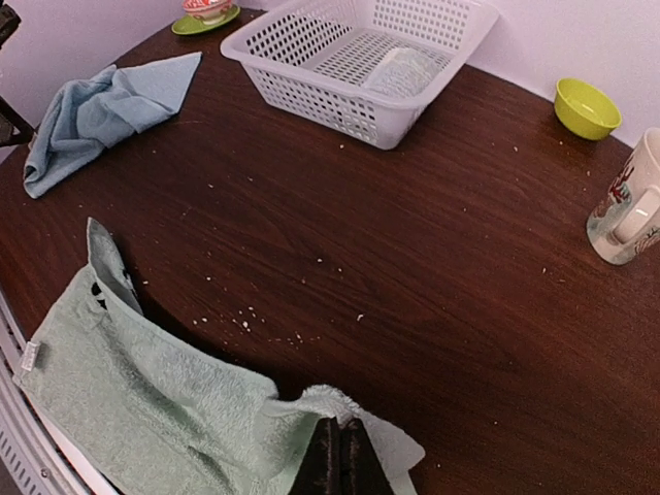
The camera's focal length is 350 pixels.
[request] depth of the surface at (530, 449)
[reply] 23.2 centimetres
[request] depth of the surface at (285, 198)
[reply] 36.7 centimetres
[request] depth of the surface at (80, 472)
[reply] 22.1 centimetres
[request] depth of the surface at (462, 270)
[reply] 31.9 centimetres
